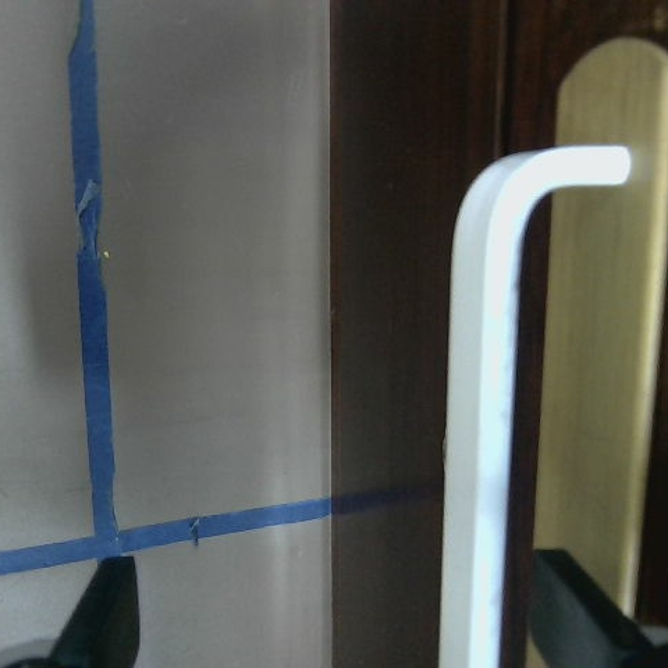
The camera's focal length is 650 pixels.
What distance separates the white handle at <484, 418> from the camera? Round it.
Roughly 13 cm

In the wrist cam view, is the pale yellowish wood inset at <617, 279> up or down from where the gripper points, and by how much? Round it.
Up by 7 cm

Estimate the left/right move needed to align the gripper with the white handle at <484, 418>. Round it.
Right by 3 cm

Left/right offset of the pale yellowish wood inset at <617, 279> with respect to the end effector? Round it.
Right by 5 cm

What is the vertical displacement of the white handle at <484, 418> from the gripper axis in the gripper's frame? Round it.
Up by 4 cm

